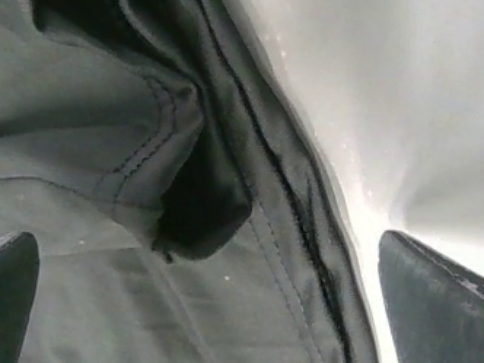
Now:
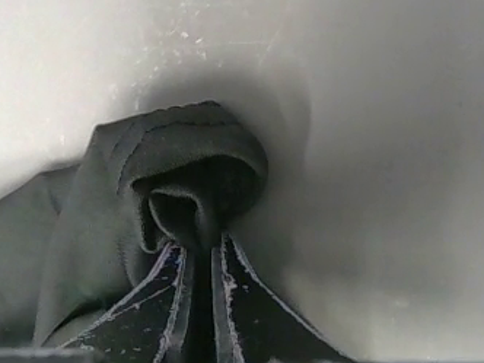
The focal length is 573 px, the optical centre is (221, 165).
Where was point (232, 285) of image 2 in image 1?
on the gripper
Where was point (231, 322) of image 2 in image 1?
on the gripper
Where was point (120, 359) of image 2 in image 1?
on the gripper
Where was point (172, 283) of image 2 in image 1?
on the gripper
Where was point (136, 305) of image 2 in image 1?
on the gripper
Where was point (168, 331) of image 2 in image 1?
on the gripper
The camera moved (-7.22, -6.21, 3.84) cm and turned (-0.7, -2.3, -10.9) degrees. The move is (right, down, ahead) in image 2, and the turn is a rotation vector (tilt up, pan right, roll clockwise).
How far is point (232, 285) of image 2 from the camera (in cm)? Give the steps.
In image 1: it moves with the camera, so can't triangulate
Depth by eye ≈ 10.4 cm
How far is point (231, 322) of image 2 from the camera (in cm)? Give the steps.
In image 1: it moves with the camera, so can't triangulate
Depth by eye ≈ 8.7 cm
